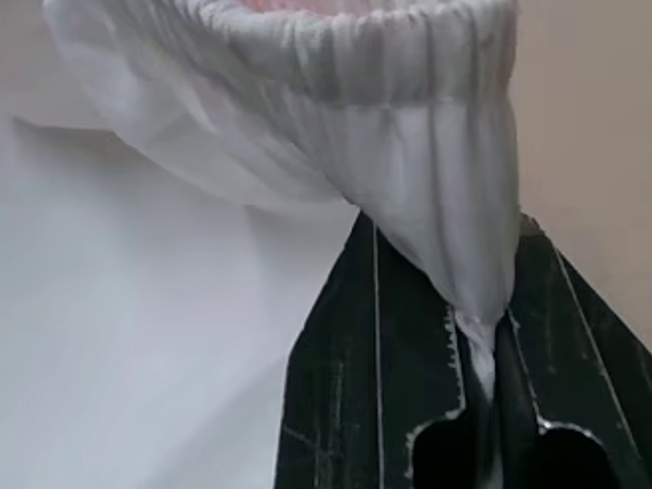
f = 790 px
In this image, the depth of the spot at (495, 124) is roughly 6.4 cm.
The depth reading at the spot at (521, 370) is 6.2 cm.
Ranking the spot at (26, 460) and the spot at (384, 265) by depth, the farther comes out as the spot at (26, 460).
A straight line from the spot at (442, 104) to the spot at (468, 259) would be 1.3 cm long.
